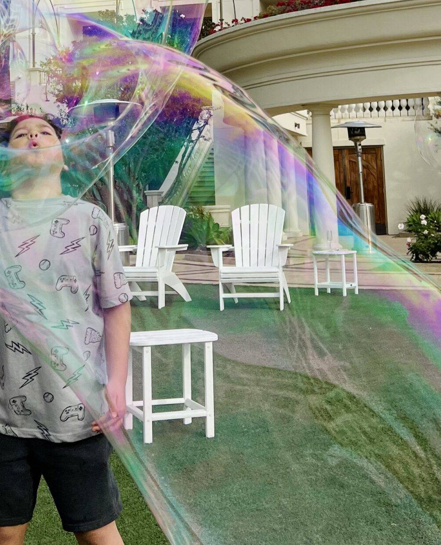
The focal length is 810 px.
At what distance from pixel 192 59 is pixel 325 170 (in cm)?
1220

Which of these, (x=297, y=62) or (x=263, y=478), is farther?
(x=297, y=62)

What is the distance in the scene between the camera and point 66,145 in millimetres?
2617

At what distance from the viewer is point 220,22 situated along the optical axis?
59.9ft

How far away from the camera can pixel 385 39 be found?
44.7 ft

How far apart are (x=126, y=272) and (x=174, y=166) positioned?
62 cm

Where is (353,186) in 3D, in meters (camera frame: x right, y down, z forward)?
(4.25, -2.76, 25.75)

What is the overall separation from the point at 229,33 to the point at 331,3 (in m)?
2.06

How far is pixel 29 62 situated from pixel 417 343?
1.59 metres

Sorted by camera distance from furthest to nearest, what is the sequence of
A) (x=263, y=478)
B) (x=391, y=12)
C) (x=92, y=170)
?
1. (x=391, y=12)
2. (x=92, y=170)
3. (x=263, y=478)

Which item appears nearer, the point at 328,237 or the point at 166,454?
the point at 166,454

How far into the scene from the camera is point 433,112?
19.2 m

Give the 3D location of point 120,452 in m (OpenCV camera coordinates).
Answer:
(-0.28, 0.50, 2.32)

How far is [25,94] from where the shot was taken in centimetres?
260

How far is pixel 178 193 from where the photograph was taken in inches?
115

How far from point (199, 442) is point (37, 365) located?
1.72ft

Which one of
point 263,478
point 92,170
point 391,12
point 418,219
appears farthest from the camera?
point 418,219

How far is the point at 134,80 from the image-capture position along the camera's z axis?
9.77 feet

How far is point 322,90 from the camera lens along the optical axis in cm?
1436

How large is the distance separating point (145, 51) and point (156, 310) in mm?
1018

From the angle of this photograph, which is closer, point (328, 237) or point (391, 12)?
point (328, 237)

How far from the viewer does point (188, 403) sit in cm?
224

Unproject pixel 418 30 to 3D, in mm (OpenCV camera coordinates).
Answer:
(3336, -4061, 13351)
